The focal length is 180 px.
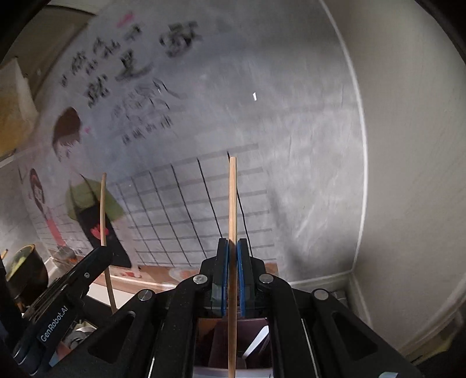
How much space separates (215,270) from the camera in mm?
87

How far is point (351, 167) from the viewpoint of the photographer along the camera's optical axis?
19.7 cm

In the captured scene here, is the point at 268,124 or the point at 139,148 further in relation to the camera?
the point at 139,148

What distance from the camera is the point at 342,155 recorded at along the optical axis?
7.64 inches

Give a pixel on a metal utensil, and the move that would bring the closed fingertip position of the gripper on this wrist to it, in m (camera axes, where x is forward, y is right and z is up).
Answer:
(257, 340), offset (0.057, 0.033, -0.161)

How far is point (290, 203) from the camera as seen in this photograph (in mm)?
234

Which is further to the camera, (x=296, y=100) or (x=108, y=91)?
(x=108, y=91)

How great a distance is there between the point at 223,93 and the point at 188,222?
0.192m

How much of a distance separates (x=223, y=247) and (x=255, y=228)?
15.7 cm

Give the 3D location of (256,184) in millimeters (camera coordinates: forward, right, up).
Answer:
(231, 31, 17)

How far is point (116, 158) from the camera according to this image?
9.71 inches

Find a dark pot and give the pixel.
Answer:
(25, 267)

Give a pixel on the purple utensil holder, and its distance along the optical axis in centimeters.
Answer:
(218, 346), 18.9 centimeters

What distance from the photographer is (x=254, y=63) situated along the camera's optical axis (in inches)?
6.54

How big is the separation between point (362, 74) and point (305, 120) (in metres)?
0.101

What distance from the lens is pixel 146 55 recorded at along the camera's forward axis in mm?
171

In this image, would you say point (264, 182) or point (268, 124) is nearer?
point (268, 124)

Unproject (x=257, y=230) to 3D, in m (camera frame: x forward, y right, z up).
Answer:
(0.260, 0.037, -0.049)

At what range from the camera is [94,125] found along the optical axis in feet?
0.745

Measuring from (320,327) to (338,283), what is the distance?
300mm
